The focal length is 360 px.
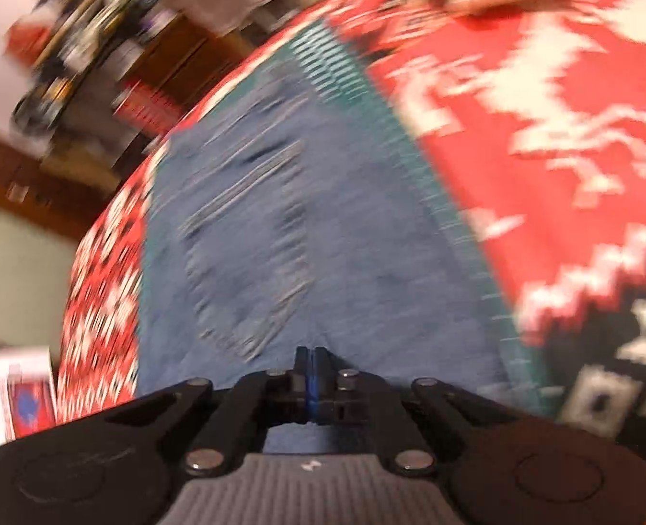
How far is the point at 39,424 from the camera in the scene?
89.1 cm

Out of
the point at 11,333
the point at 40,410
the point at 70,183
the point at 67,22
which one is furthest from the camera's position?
the point at 70,183

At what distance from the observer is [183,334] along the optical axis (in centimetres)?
24.0

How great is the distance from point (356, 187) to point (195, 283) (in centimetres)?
13.7

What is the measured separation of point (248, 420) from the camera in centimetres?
6.9

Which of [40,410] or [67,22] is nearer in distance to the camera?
[40,410]

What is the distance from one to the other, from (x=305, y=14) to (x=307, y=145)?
0.265 meters

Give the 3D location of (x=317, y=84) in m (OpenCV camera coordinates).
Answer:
(-0.004, -0.150, 0.274)

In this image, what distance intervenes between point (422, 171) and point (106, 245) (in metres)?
0.486

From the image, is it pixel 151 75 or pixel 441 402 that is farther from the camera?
pixel 151 75

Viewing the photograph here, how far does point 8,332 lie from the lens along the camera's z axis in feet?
3.537

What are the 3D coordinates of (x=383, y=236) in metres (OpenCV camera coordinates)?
(0.028, -0.012, 0.167)

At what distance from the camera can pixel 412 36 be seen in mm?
227

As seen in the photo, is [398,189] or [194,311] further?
[194,311]

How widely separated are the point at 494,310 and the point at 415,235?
49 millimetres

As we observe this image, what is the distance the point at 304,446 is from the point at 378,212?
0.116 metres

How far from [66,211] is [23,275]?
36.24 inches

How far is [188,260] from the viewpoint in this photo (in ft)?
0.856

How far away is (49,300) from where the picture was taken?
1334 millimetres

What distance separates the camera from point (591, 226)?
4.70 inches

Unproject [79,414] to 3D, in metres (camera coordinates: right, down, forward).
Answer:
(-0.325, 0.203, 0.363)

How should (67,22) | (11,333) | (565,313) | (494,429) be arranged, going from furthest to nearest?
(67,22), (11,333), (565,313), (494,429)

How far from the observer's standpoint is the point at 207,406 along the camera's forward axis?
0.265 ft
